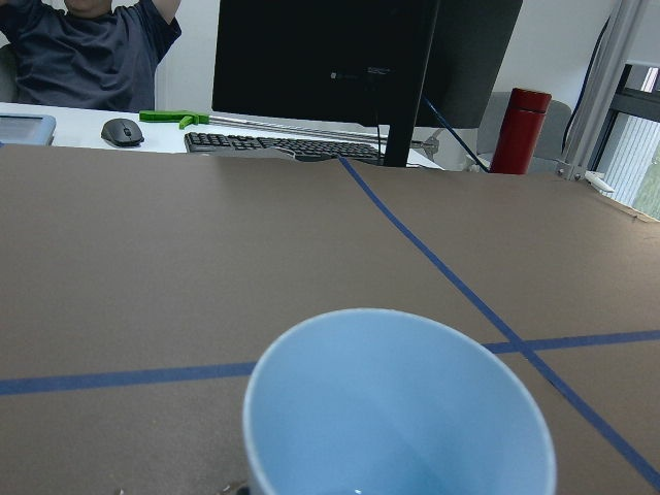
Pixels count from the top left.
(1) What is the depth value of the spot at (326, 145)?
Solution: Its depth is about 107.7 cm.
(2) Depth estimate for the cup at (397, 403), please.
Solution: 17.6 cm.
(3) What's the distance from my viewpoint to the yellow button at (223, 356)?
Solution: I can't find the yellow button in this picture.
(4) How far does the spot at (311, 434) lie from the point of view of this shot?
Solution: Around 17.1 cm.
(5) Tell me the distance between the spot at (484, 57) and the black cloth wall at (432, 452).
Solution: I'd need a view that shows the black cloth wall, and this one doesn't.
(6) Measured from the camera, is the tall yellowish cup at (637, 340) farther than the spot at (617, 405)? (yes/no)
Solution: This image doesn't seem to have a tall yellowish cup in it.
